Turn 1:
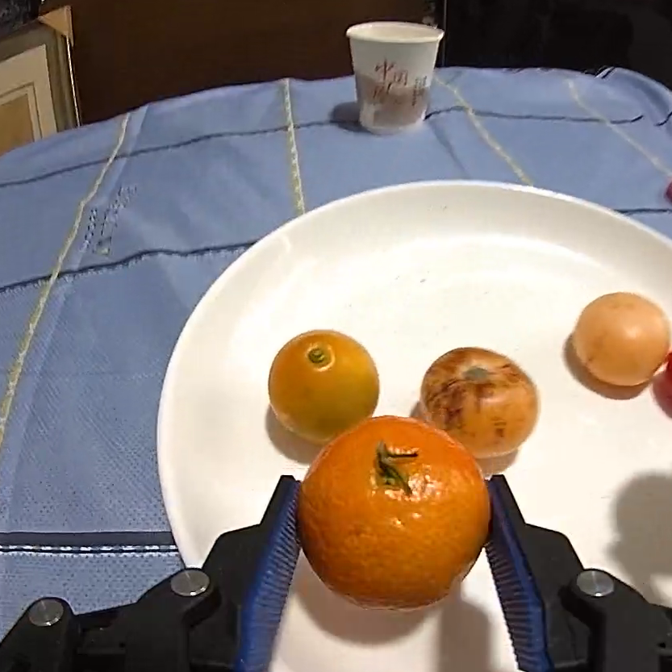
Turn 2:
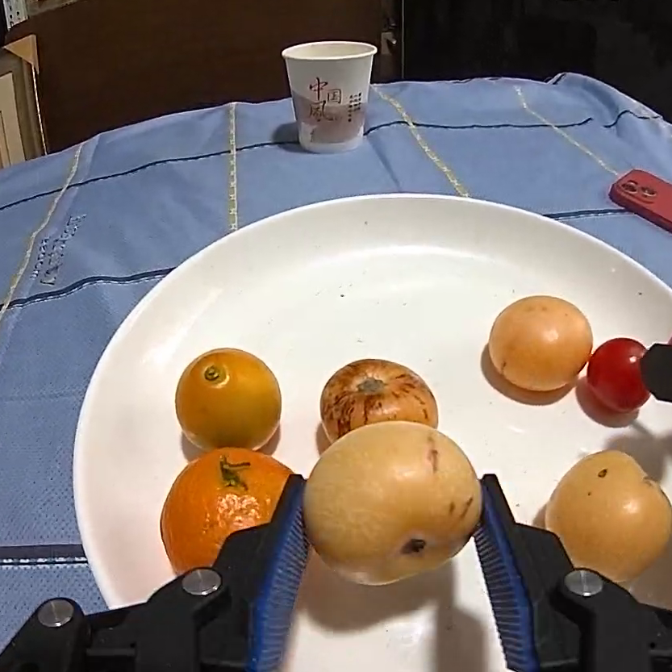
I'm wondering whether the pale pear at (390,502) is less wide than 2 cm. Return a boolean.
false
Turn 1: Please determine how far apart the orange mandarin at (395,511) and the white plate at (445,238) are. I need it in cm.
roughly 17.2 cm
